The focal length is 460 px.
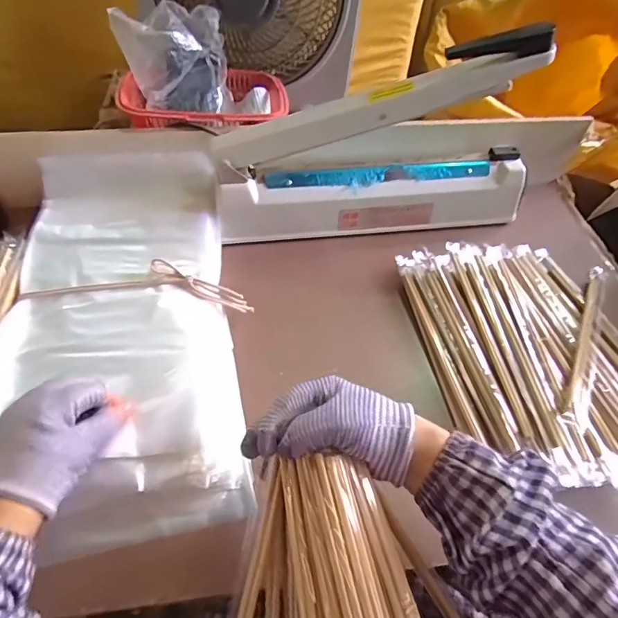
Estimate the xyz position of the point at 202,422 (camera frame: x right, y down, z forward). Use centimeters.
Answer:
(-10.1, 10.8, 43.3)

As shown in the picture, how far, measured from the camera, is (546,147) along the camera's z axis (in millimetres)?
644

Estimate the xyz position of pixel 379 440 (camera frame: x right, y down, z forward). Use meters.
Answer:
(0.049, 0.092, 0.318)

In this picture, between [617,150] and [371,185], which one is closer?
[371,185]

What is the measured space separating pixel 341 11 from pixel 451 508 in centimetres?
65.6

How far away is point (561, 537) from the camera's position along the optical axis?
284 millimetres

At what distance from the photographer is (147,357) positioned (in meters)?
0.450

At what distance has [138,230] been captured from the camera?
0.561 metres

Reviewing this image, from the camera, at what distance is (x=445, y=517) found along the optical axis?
31.5 centimetres

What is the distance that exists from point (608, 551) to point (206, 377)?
35.1 centimetres

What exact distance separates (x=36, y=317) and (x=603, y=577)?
0.524 meters

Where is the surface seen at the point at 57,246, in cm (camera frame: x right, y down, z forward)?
(-28.9, -7.1, 52.5)

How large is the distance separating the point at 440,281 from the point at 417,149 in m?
0.181

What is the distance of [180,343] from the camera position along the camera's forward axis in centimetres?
46.3

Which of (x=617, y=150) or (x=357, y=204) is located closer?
(x=357, y=204)

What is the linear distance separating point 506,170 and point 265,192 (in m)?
0.313

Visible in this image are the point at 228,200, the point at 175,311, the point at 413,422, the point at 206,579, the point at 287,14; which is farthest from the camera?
the point at 287,14

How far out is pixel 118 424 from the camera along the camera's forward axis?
39.3 centimetres

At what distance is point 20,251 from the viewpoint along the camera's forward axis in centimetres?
51.6

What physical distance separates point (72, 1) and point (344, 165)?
2.105 feet

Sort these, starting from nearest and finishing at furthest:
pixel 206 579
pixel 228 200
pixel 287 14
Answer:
pixel 206 579 → pixel 228 200 → pixel 287 14

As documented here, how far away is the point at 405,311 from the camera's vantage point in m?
0.556

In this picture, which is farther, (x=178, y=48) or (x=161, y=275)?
(x=178, y=48)
